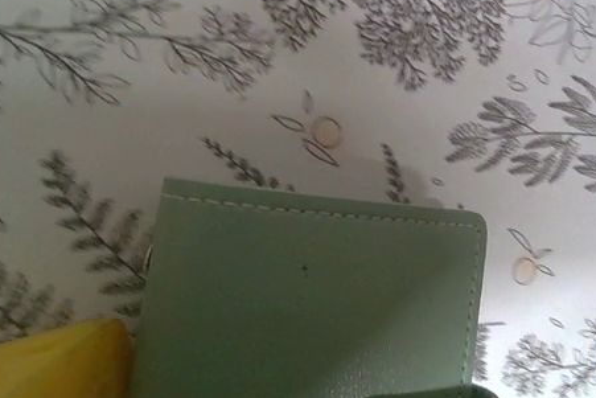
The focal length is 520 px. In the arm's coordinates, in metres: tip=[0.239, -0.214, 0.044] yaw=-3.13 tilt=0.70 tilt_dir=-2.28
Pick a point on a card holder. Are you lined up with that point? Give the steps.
Card holder: at (307, 323)
Where the gripper would land if lowered straight down: (356, 323)
Offset right in the picture ≈ -0.010 m
Offset up in the picture ≈ 0.002 m
Picture right, in the arm's axes = (cos(yaw), sin(yaw)) = (cos(-3.13), sin(-3.13)) = (-1.000, -0.012)
Picture up, in the arm's axes = (-sin(yaw), cos(yaw)) = (0.012, -1.000)
Move = offset right * picture right + offset up * picture up = -0.010 * (-1.000, -0.012) + 0.002 * (0.012, -1.000) = (0.010, -0.002) m
Target = tip + move = (0.239, -0.214) + (0.010, -0.002) = (0.249, -0.216) m
Distance to move = sqrt(0.010^2 + (-0.002)^2) = 0.010 m
Lined up (within 0.02 m)? 0.010 < 0.02, so yes
